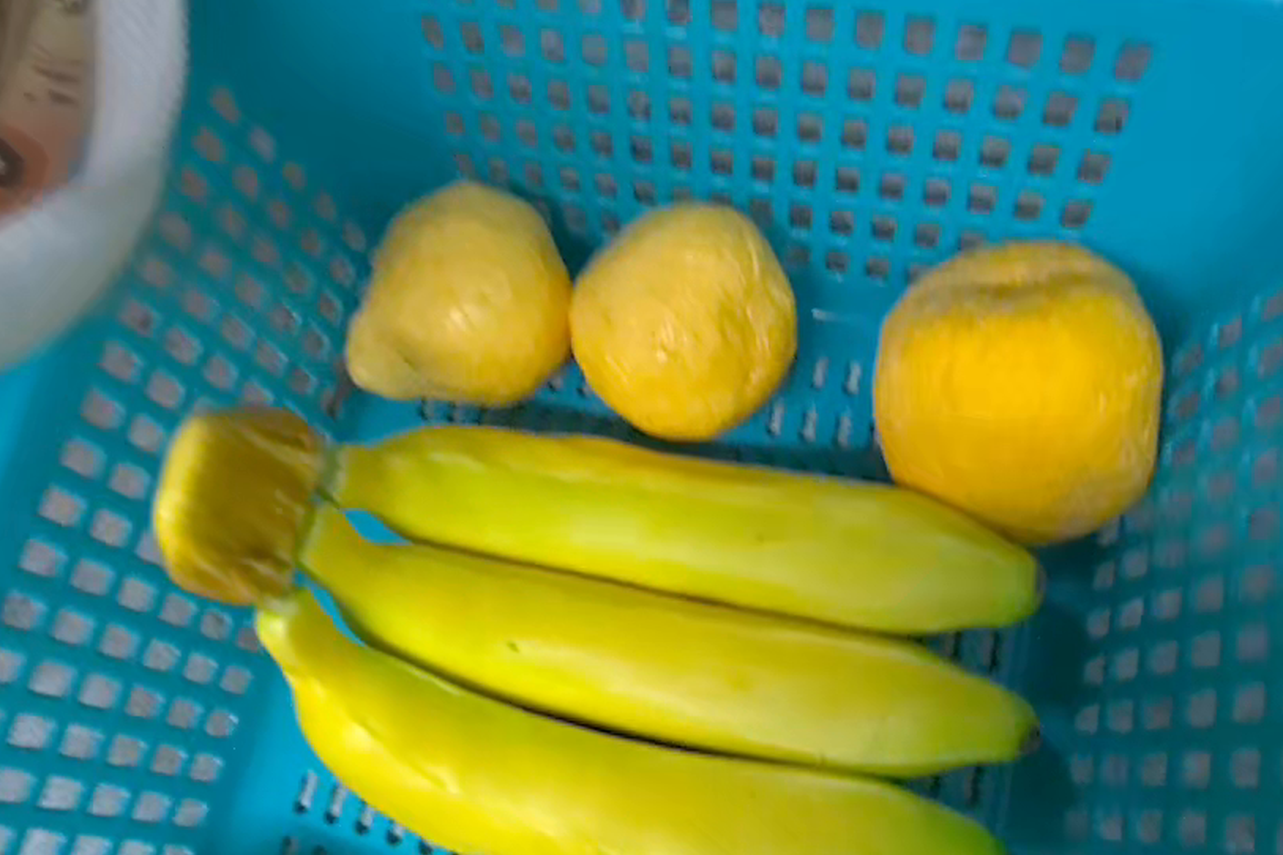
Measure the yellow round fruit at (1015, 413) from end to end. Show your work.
Real span ~ 6.1 cm
Edges: (1007, 532), (1028, 244)
Apparent span = sqrt((1028 - 1007)**2 + (532 - 244)**2) = 289 px
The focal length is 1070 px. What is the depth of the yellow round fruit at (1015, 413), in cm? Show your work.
Distance = focal length * real span / apparent span = 1070 * 6.1 / 289 = 22.6 cm
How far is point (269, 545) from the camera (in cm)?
20.7
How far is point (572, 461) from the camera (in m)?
0.260
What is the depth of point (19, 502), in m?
0.215
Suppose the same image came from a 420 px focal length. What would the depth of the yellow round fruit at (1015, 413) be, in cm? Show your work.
Distance = focal length * real span / apparent span = 420 * 6.1 / 289 = 8.9 cm
